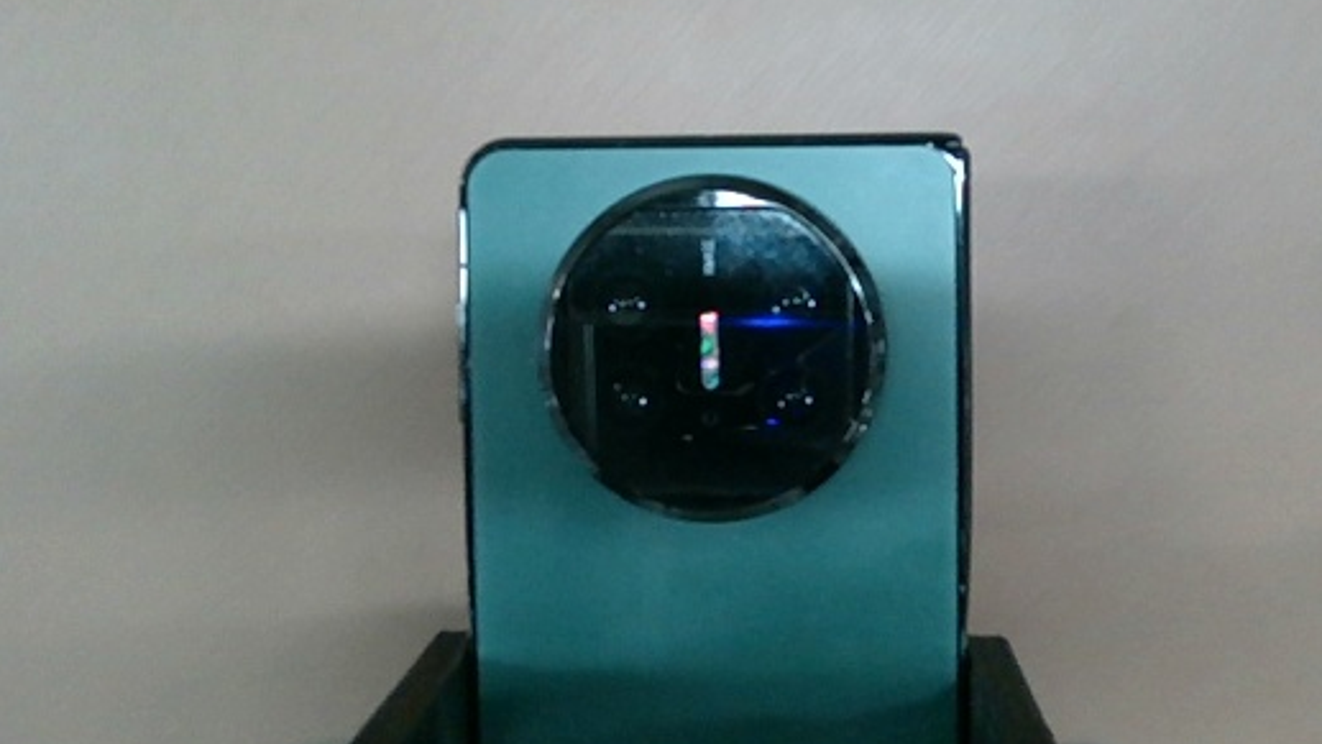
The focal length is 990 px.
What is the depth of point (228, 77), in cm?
18.7
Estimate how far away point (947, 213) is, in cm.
13.4
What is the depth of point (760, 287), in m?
0.129
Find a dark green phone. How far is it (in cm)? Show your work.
Position in the image: (714, 331)
Opposite edges: (468, 522), (964, 517)
Apparent size = sqrt((964 - 468)^2 + (522 - 517)^2) = 496 px
Actual size ≈ 6.7 cm
Distance from the camera = focal length * actual size / apparent size = 990 * 6.7 / 496 = 13.4 cm
